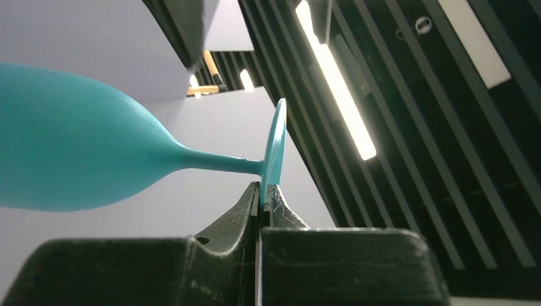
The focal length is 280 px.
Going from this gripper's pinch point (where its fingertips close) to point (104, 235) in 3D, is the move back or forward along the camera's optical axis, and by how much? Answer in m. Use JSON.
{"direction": "forward", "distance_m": 0.493}

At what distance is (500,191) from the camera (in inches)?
56.52

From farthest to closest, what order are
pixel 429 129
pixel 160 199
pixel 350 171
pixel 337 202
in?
1. pixel 337 202
2. pixel 350 171
3. pixel 429 129
4. pixel 160 199

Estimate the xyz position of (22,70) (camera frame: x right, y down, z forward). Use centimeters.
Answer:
(-12.2, -3.9, 13.2)

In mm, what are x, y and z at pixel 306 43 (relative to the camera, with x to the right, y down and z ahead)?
(251, -877, 2228)

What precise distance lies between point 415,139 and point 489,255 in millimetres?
738

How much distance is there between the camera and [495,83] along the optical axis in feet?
4.34

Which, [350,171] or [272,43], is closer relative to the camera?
[350,171]

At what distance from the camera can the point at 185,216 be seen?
2.445ft

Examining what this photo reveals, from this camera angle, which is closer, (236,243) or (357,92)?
(236,243)

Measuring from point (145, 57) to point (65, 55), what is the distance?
0.16 meters

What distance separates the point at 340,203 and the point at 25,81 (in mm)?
2096

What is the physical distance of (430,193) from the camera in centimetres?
161.9

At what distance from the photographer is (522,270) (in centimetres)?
144.3

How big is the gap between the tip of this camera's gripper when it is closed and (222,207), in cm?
68.3

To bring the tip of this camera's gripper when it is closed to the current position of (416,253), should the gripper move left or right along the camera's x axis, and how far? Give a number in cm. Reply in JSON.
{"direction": "right", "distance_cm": 2.2}

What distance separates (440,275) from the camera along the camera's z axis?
0.103 ft

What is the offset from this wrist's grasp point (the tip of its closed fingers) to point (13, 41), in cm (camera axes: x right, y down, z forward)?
(-48.2, -22.4, 36.3)

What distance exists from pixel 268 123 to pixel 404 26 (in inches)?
45.36

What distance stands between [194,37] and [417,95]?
1.79m

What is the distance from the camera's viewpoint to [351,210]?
2.05 meters

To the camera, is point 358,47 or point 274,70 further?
point 274,70

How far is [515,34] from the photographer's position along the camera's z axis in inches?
50.81

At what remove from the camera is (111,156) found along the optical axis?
133 millimetres

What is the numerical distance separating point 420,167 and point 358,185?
44.8 cm

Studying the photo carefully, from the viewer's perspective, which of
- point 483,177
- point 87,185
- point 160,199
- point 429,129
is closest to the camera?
point 87,185

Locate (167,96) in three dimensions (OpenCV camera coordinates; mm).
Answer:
(-337, -172, 862)
